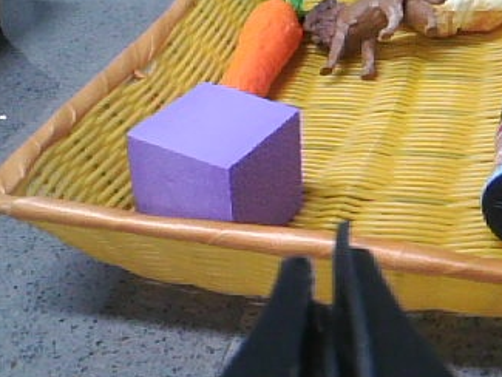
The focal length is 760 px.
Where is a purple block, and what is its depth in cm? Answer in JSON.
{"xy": [218, 156], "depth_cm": 33.4}
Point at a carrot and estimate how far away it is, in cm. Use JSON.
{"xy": [269, 37], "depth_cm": 50.4}
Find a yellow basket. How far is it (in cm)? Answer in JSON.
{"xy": [400, 144], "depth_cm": 44.7}
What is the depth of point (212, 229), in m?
0.30
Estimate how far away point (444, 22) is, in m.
0.52
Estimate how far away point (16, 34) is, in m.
0.64
